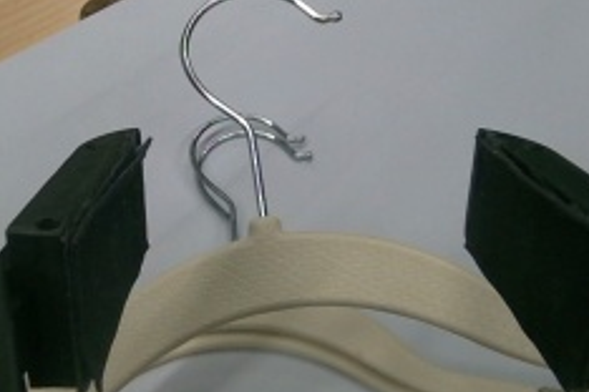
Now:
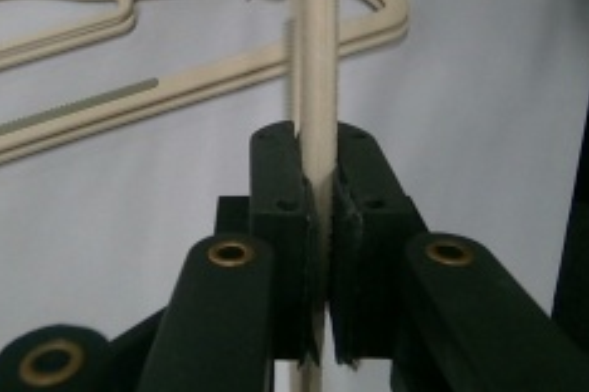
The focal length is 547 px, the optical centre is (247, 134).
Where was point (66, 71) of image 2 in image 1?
out of view
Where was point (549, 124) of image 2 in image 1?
out of view
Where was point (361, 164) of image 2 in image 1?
on the gripper
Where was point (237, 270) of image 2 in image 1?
on the gripper
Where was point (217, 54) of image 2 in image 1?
out of view
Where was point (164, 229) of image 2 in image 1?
out of view
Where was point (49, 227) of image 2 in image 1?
out of view
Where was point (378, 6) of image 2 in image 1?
out of view
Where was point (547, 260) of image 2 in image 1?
out of view
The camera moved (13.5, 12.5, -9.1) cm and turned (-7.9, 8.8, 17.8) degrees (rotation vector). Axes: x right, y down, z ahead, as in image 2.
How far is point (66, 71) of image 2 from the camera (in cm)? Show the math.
Same point in image 1: out of view, so can't triangulate
Depth ≈ 27.1 cm
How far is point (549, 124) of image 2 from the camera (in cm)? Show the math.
Same point in image 1: out of view, so can't triangulate
Depth ≈ 25.2 cm
